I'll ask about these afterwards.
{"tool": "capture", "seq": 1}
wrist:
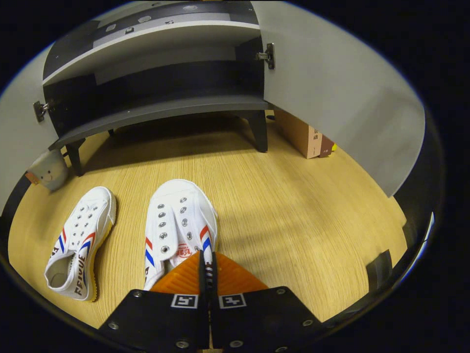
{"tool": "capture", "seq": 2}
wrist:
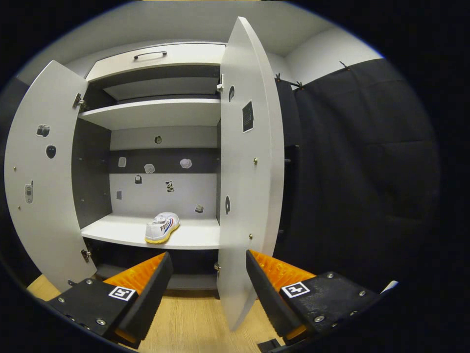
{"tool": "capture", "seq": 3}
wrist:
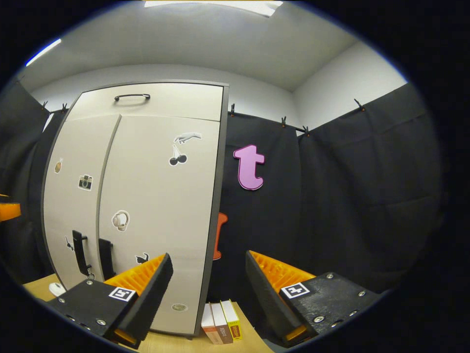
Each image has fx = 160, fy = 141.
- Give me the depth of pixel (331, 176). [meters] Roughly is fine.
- 0.83 meters
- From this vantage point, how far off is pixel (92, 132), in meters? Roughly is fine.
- 0.29 meters
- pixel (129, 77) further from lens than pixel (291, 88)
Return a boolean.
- false
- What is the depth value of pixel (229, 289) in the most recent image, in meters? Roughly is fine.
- 0.70 meters
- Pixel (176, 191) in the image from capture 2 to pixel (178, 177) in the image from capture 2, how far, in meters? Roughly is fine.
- 0.08 meters
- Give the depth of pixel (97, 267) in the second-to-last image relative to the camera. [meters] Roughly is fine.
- 0.32 meters
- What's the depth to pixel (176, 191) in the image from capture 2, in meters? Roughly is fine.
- 0.67 meters
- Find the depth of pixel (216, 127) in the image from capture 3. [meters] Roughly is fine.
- 0.38 meters
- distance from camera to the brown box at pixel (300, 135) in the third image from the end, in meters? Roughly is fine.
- 0.34 meters
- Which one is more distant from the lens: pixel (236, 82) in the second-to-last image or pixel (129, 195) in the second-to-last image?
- pixel (129, 195) in the second-to-last image
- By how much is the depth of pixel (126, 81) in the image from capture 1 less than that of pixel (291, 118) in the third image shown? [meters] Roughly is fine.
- 1.59 meters
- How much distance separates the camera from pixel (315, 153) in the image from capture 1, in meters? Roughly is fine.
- 0.34 meters
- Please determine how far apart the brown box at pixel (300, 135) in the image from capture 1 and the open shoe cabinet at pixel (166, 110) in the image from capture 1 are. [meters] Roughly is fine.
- 0.29 meters
